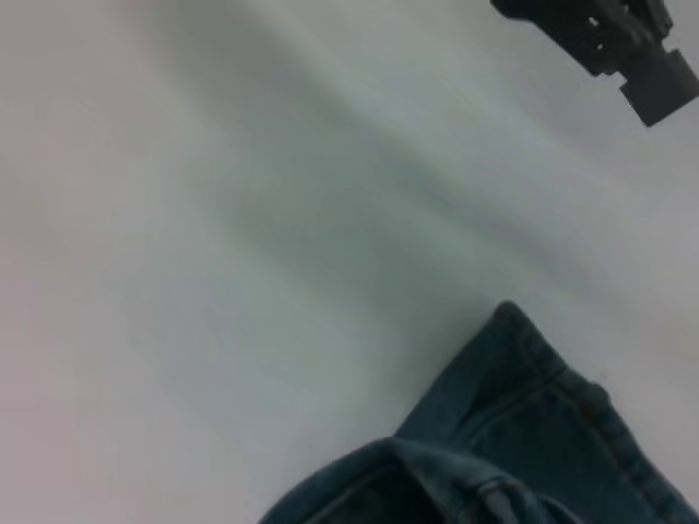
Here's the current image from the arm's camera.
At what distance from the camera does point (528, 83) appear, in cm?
Approximately 39 cm.
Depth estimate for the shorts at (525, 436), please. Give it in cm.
Approximately 29 cm.
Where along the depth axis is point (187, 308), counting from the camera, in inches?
Approximately 10 in.
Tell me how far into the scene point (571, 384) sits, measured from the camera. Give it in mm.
Approximately 308 mm.
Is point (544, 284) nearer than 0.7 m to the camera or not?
Yes.
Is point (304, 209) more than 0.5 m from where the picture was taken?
No.
